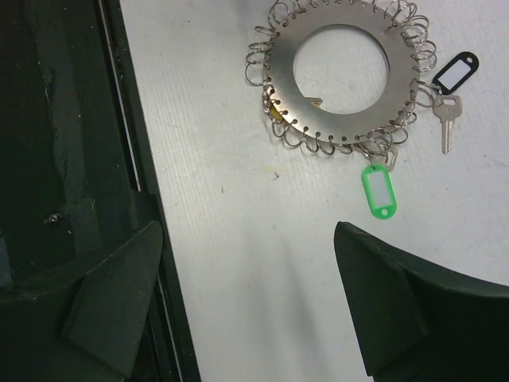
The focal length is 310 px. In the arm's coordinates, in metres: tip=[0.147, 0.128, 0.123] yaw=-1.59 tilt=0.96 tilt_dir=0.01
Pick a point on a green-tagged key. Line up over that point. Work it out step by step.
Green-tagged key: pixel (375, 177)
Where the gripper would land: (256, 224)
Offset right in the image ≈ 0.105 m
Offset up in the image ≈ 0.041 m
Image right, in the arm's axes = (cos(yaw), sin(yaw)) = (cos(-1.59), sin(-1.59)) = (-0.019, -1.000)
Image up, in the arm's axes = (-sin(yaw), cos(yaw)) = (1.000, -0.019)
Move = offset right · image right + offset up · image up = 0.105 · (-0.019, -1.000) + 0.041 · (1.000, -0.019) = (0.039, -0.106) m
Target = tip + move = (0.147, 0.128) + (0.039, -0.106) = (0.186, 0.022) m
Distance to move = √(0.039² + (-0.106)²) = 0.113 m
Lined up to begin with (within 0.02 m)? 0.113 ≥ 0.02, so no
